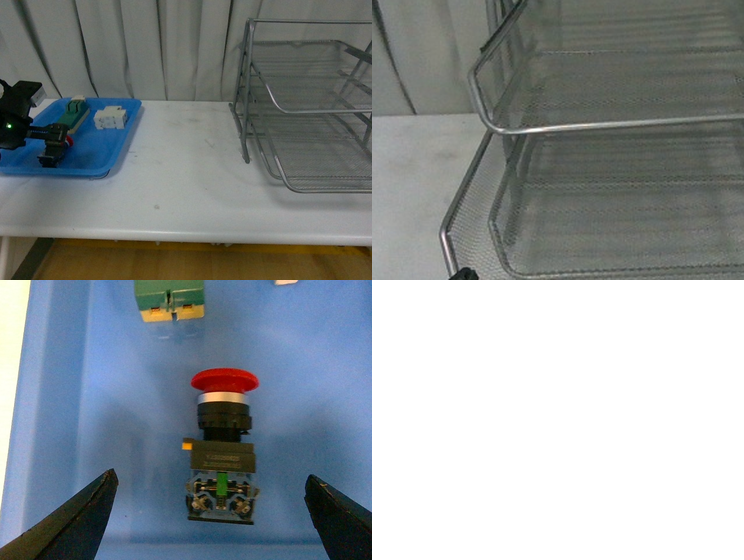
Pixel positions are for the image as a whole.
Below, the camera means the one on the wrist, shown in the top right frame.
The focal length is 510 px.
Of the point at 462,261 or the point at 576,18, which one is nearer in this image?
the point at 462,261

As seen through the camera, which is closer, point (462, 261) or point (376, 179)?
point (462, 261)

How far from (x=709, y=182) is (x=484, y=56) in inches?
11.57

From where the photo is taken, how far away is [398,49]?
723 millimetres

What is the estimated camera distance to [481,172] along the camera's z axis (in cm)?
41.2

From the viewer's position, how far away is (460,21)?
67.8 centimetres

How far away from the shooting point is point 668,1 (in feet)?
2.161

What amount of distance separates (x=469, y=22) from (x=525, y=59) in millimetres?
122

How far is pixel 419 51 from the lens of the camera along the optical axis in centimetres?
72.4

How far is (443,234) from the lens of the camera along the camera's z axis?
33.9 cm

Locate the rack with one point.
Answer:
[644,150]

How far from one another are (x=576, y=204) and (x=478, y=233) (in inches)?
7.96

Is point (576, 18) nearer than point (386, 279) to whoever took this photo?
No

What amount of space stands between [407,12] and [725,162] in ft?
1.473

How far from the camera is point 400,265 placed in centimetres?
51.1

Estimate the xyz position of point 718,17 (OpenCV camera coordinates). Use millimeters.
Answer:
(213, -163, 660)

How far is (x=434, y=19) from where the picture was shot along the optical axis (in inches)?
27.48

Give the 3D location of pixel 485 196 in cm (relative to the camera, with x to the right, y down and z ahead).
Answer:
(-5.5, 4.4, 40.3)
